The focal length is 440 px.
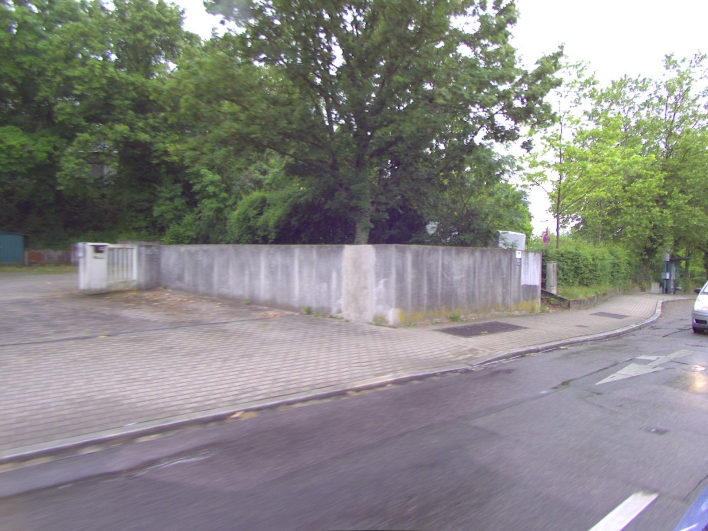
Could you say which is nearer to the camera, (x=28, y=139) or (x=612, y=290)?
(x=612, y=290)

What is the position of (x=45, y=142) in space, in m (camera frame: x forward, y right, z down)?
(25.16, -17.05, -6.58)

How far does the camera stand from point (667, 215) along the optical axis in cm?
2588

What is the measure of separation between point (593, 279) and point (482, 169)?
8153 mm

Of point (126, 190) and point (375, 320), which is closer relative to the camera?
point (375, 320)

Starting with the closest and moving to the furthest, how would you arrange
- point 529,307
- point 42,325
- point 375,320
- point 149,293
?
1. point 42,325
2. point 375,320
3. point 149,293
4. point 529,307

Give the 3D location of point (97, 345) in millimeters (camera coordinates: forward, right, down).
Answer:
(6772, -3823, 1149)

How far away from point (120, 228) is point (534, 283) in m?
27.2

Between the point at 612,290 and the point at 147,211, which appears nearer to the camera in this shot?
the point at 612,290

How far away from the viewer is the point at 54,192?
2881cm

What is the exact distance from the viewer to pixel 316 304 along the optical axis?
33.6 ft

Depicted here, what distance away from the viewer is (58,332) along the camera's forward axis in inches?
293

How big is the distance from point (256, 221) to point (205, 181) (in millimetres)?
5620

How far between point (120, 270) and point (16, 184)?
3072cm

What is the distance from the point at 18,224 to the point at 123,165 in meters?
11.5

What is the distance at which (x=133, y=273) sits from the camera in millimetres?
11870

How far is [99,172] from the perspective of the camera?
3615 cm

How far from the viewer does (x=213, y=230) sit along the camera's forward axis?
2515 centimetres

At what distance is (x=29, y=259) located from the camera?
2737cm

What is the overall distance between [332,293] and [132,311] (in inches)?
164

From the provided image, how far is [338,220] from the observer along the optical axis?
1878cm

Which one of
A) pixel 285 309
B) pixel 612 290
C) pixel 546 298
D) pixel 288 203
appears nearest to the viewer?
pixel 285 309

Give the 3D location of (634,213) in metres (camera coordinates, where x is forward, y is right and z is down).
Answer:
(27.59, 18.18, -3.23)
